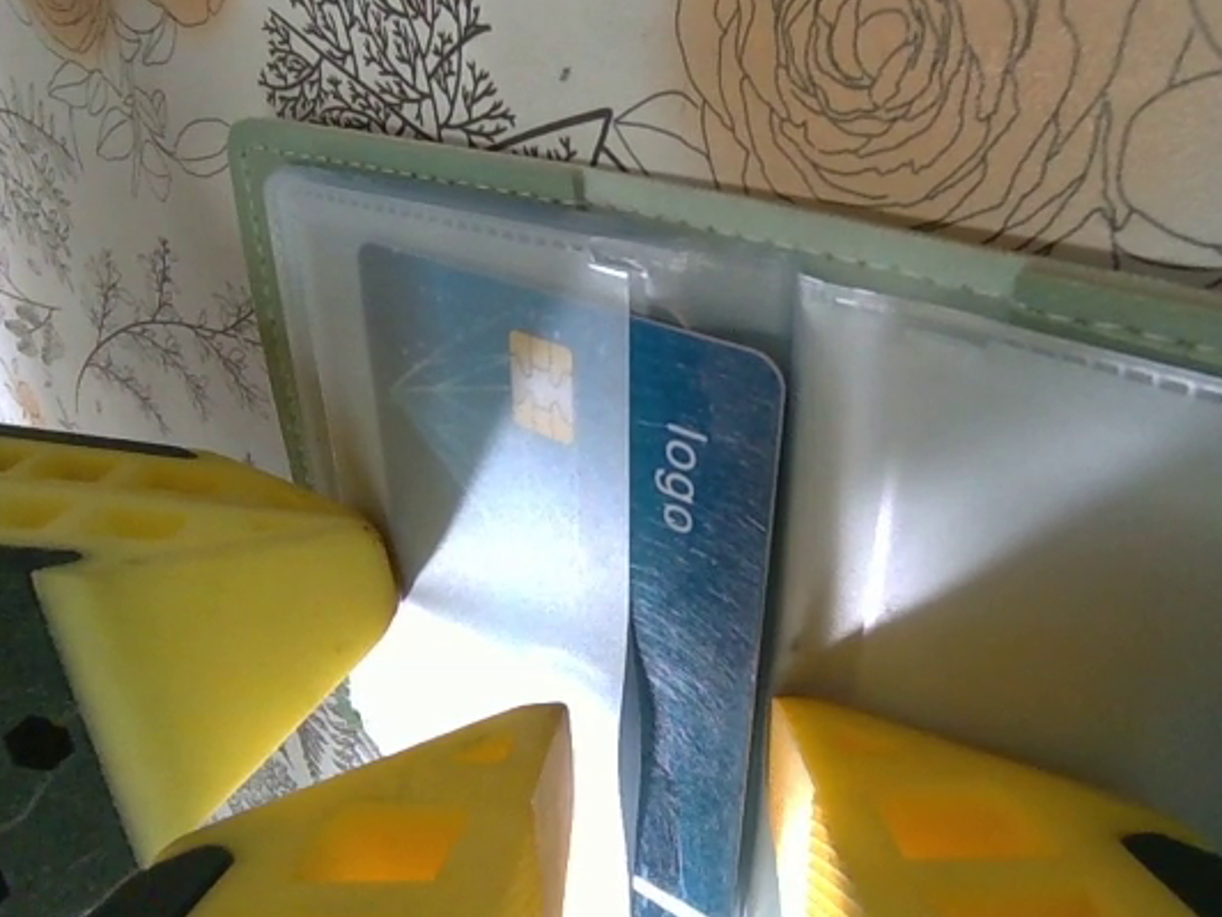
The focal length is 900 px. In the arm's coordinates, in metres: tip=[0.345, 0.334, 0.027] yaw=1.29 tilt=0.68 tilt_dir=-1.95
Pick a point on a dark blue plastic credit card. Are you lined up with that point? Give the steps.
Dark blue plastic credit card: at (706, 518)
Spot straight below the gripper: (703, 715)
Error right in the picture ≈ 0.001 m
Error up in the picture ≈ 0.025 m
Picture right, in the arm's axes = (cos(yaw), sin(yaw)) = (cos(1.29), sin(1.29)) = (0.277, 0.961)
Picture up, in the arm's axes = (-sin(yaw), cos(yaw)) = (-0.961, 0.277)
Move = error right × picture right + error up × picture up = 0.001 × (0.277, 0.961) + 0.025 × (-0.961, 0.277) = (-0.024, 0.008) m
Goal = tip + move = (0.345, 0.334) + (-0.024, 0.008) = (0.321, 0.342) m
Distance to move = √((-0.024)² + 0.008²) = 0.025 m
Lined up (within 0.02 m)? 0.025 ≥ 0.02, so no
